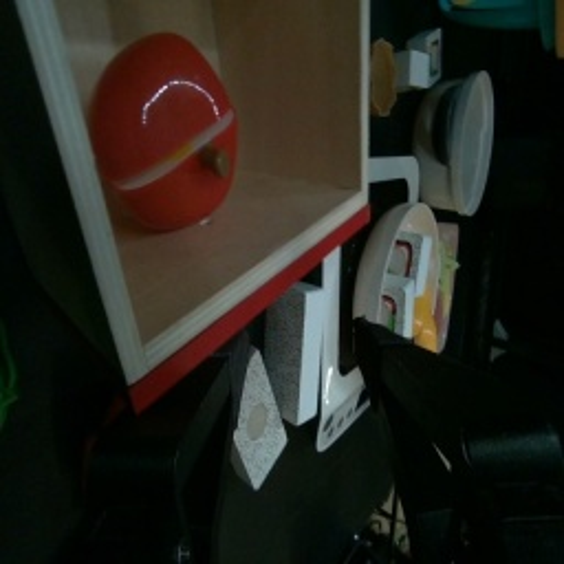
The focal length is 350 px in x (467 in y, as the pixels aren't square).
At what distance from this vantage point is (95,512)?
6.9 cm

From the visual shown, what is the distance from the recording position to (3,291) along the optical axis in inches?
5.24

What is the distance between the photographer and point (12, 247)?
133 mm

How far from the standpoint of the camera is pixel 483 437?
71 mm

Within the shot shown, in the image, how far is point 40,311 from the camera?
144 mm

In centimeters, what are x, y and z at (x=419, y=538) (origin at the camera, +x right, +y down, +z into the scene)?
(3.9, 5.4, 9.8)

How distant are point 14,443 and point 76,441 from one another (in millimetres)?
24

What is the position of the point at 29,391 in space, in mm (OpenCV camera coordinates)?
(-107, 34, 145)

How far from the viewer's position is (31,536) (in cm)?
15.3

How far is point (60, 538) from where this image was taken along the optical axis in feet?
0.54

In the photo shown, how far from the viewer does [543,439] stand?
0.07 metres

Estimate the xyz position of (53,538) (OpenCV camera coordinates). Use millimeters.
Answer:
(-108, 90, 161)

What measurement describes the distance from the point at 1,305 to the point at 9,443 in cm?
4.5

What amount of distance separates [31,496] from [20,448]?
19 mm

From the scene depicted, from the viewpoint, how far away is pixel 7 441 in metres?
0.14
